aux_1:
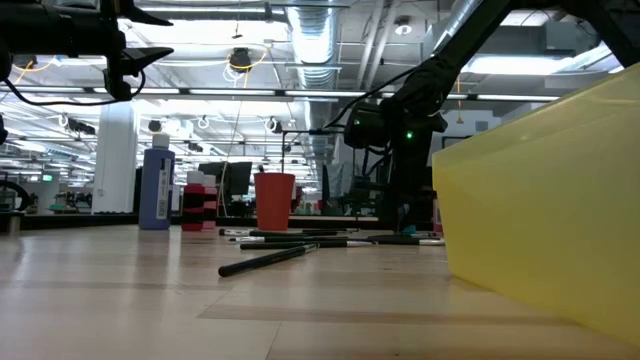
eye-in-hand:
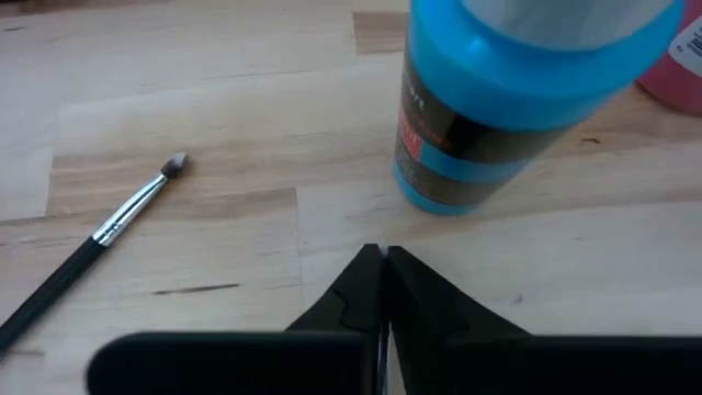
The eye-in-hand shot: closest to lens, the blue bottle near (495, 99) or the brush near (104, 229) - The blue bottle
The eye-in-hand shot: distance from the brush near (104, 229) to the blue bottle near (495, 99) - 127 mm
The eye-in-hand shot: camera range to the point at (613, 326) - 103 mm
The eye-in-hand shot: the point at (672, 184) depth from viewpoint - 110 mm
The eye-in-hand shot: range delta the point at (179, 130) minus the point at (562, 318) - 24 mm
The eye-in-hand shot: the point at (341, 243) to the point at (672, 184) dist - 104 mm
